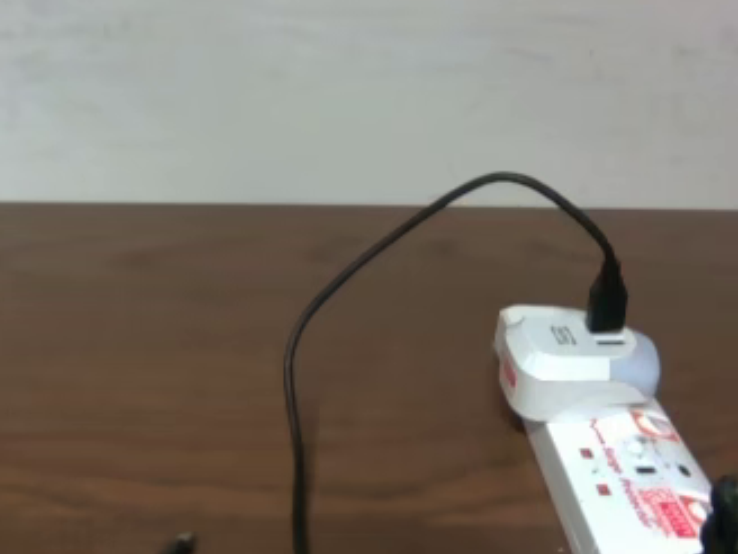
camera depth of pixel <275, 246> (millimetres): 539
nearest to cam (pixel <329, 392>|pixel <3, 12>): pixel <329, 392>
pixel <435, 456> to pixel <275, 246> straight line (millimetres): 238
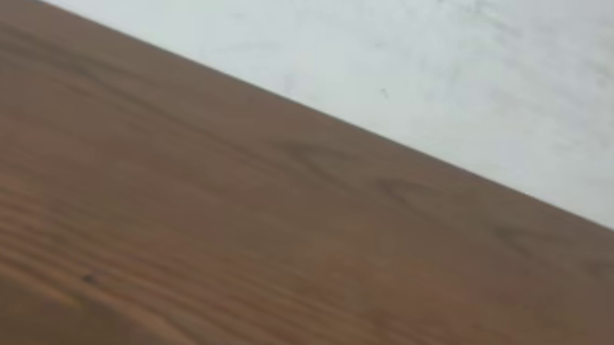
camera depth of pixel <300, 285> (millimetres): 376
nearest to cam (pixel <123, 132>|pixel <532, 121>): pixel <123, 132>
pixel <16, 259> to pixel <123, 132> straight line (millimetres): 156
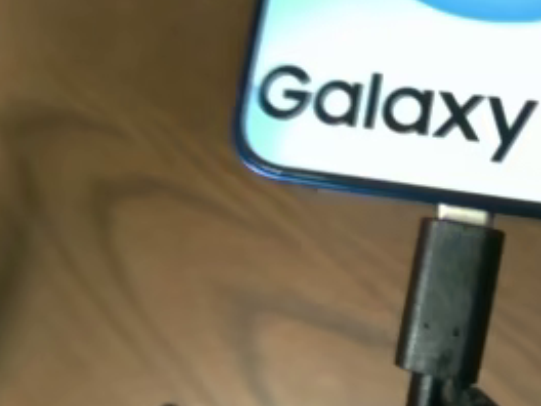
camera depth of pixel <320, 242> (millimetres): 318
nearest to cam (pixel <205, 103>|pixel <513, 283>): pixel <513, 283>
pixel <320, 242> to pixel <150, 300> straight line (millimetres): 94
